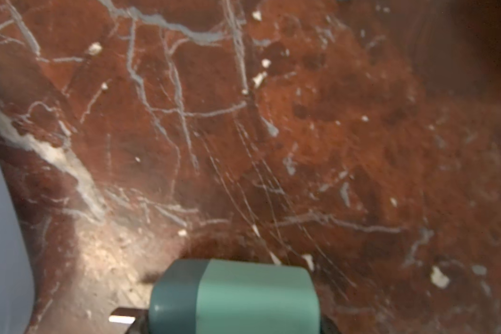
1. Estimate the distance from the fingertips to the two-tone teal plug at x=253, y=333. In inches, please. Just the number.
0.6
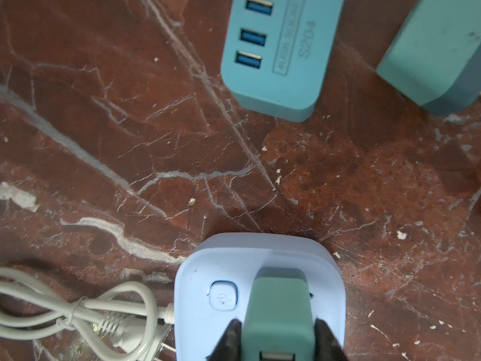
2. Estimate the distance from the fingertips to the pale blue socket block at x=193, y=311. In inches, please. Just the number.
2.3
